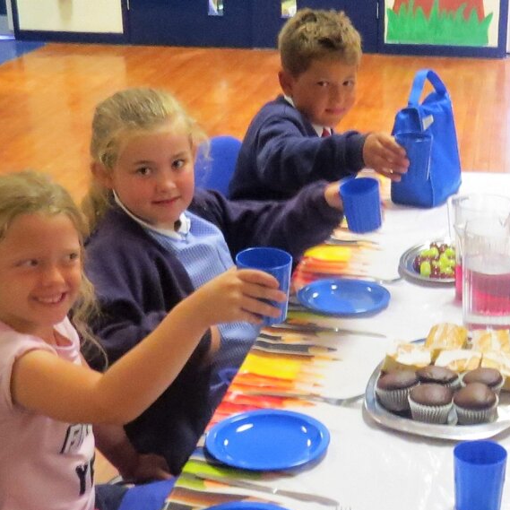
<question>Estimate the physical length of the blue lunch bag at (442, 144) from the picture. Tell me briefly.</question>
<answer>Approximately 1 foot.</answer>
<question>Distance of the blue lunch bag at (442, 144) relative to the silver serving tray at (462, 431)? Tell me briefly.</question>
<answer>approx 4 feet</answer>
<question>Estimate the camera's range to the blue lunch bag at (442, 144). Tell me briefly.</question>
<answer>It's about 11 feet away.</answer>
<question>Exceeds 0.8 feet in width: the blue lunch bag at (442, 144)?</question>
<answer>nope</answer>
<question>what depth is the silver serving tray at (462, 431) at
Tell me briefly.</question>
<answer>Looks like 7 feet.</answer>
